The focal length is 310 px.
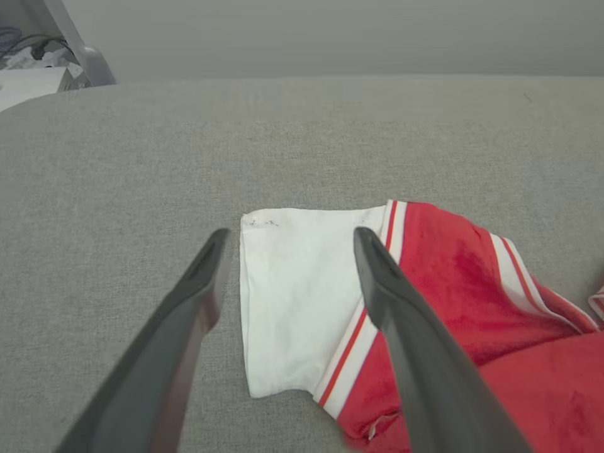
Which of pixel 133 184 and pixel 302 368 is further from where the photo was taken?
pixel 133 184

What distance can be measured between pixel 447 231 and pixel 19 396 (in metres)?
0.319

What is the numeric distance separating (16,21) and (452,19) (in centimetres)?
132.4

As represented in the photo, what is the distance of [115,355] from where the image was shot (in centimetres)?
20.0

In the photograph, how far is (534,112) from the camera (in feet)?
1.157

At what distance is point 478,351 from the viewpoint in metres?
0.209

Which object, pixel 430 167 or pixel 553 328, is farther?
pixel 430 167

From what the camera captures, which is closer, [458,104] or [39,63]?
[458,104]

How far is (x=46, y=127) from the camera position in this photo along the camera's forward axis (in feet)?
0.936

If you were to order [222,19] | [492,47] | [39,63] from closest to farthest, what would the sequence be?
[222,19]
[492,47]
[39,63]

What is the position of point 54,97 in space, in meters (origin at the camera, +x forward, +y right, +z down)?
(0.320, -0.283, -0.148)

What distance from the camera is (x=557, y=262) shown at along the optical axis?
0.853 ft

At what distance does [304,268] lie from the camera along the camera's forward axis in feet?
0.767

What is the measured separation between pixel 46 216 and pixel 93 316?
0.103 metres

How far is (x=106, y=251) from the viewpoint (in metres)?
0.228

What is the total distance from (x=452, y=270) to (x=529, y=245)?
0.088 metres

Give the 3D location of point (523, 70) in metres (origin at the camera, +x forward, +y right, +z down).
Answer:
(0.607, 0.437, -0.308)

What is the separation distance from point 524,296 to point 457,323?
49 millimetres

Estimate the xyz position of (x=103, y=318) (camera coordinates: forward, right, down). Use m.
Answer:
(0.208, -0.141, 0.065)

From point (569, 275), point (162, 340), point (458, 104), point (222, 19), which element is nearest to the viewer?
point (162, 340)

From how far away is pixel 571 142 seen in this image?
332 mm

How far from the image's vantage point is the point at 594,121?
358 millimetres

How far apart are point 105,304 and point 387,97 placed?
1.097 feet
